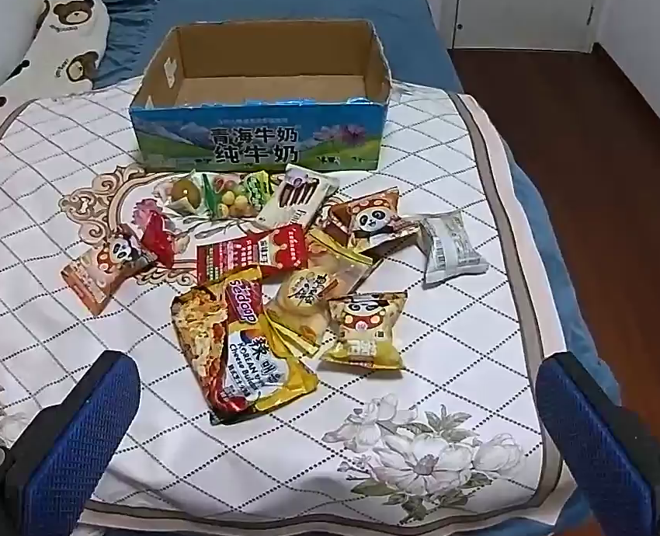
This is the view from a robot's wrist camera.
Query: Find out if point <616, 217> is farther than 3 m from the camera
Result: no
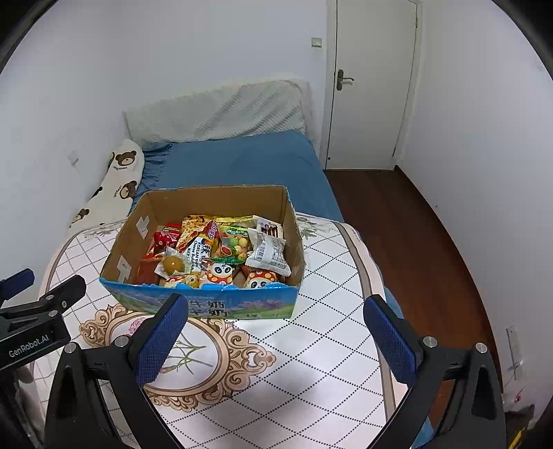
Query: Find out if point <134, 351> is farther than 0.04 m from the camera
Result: yes
